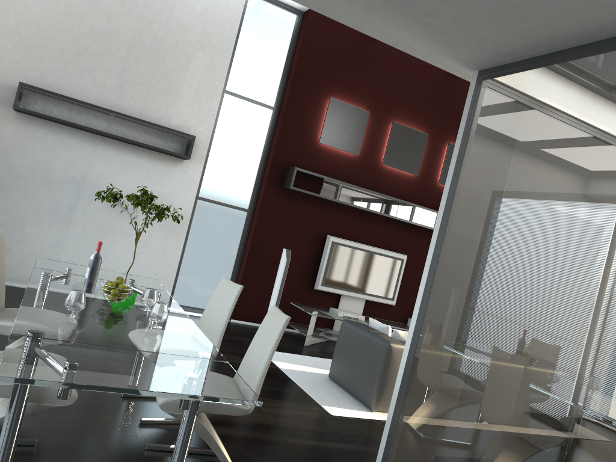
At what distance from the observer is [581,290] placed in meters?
2.41

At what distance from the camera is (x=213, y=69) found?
6.98 meters

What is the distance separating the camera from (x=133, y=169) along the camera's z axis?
6686 mm

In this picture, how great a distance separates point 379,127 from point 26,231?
5008 millimetres

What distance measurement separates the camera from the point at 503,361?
8.89 ft

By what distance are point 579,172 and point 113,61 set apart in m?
5.64

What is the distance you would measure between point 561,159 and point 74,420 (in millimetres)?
3106

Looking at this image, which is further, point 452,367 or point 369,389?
point 369,389

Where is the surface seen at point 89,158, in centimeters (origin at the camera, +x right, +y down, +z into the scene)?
(-265, -88, 647)

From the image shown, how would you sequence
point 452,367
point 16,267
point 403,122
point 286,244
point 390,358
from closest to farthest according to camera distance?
point 452,367 → point 390,358 → point 16,267 → point 286,244 → point 403,122

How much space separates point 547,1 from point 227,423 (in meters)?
3.19

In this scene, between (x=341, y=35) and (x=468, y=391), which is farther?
(x=341, y=35)

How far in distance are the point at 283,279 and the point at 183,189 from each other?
177cm

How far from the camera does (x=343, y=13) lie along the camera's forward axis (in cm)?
306

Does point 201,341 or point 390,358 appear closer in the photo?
point 201,341

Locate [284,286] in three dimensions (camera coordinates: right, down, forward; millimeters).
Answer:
(-334, 793, 7690)

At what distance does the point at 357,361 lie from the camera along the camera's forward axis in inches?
203

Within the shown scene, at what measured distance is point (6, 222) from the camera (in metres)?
6.17

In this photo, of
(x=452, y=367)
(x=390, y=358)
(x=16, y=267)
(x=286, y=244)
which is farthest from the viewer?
(x=286, y=244)

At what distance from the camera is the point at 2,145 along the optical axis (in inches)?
239

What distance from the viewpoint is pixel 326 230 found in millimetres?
7878

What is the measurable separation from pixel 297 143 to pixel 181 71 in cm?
183

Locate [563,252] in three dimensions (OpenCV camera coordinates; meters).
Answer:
(1.22, 0.10, 2.54)
